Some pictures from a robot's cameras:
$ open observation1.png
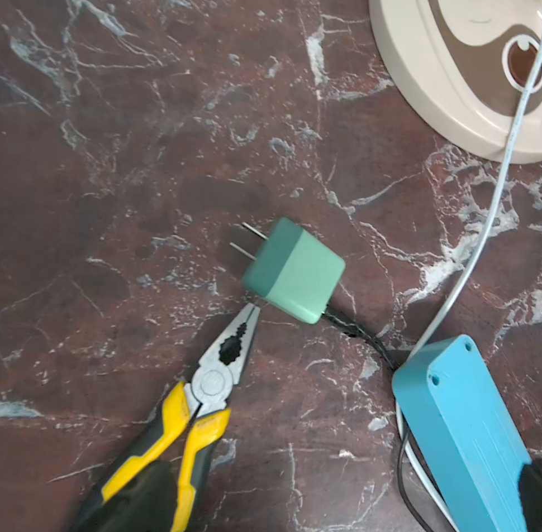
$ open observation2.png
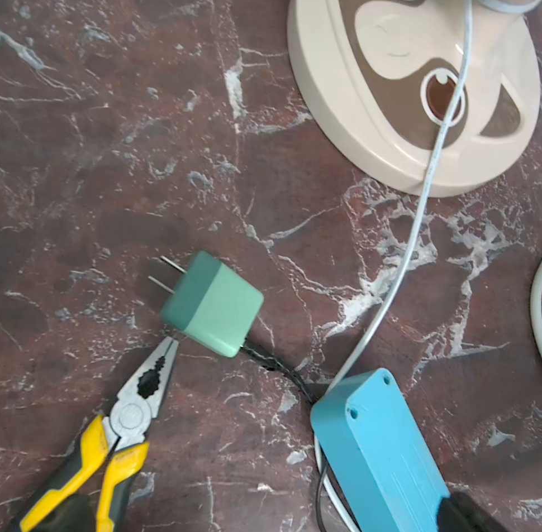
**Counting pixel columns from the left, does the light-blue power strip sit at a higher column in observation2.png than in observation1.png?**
no

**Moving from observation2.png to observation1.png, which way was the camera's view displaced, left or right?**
left

